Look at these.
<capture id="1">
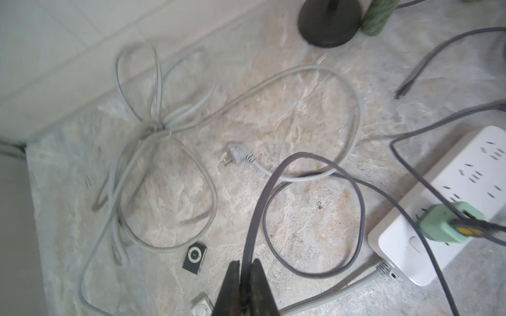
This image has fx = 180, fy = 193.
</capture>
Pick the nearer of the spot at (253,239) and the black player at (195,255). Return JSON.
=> {"estimate": "spot at (253,239)"}
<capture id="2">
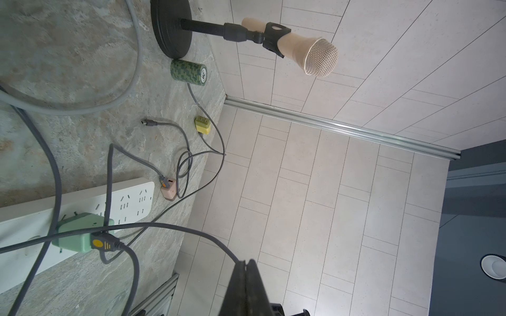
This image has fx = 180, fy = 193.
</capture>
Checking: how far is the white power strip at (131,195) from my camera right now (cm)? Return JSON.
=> {"estimate_cm": 30.4}
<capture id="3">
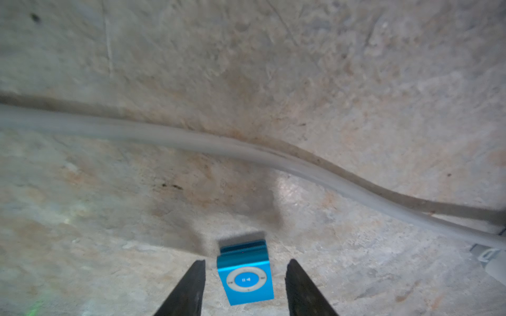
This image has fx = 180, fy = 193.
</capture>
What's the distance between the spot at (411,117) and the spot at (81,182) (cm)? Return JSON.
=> {"estimate_cm": 13.8}
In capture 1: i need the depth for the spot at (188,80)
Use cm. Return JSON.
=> {"estimate_cm": 35.2}
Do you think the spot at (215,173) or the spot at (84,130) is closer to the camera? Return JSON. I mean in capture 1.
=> {"estimate": "spot at (215,173)"}
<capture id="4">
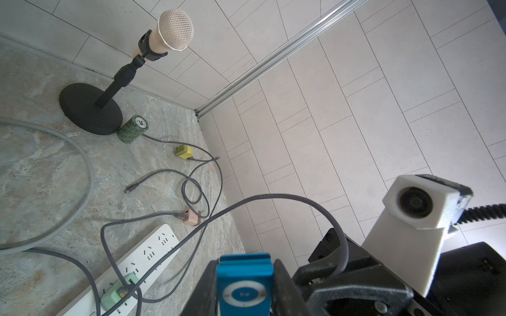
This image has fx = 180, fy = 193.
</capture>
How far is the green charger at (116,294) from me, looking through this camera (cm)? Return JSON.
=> {"estimate_cm": 25.5}
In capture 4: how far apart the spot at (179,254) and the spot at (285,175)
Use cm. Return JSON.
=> {"estimate_cm": 44.7}
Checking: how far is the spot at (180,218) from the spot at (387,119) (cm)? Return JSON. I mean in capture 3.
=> {"estimate_cm": 9.9}
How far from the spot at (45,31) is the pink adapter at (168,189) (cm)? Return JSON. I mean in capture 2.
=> {"estimate_cm": 31.3}
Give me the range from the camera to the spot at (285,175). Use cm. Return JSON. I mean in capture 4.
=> {"estimate_cm": 70.1}
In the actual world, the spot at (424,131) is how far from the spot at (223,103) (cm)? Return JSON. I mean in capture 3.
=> {"estimate_cm": 8.6}
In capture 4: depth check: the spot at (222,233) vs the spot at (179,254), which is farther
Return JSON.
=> {"estimate": "spot at (222,233)"}
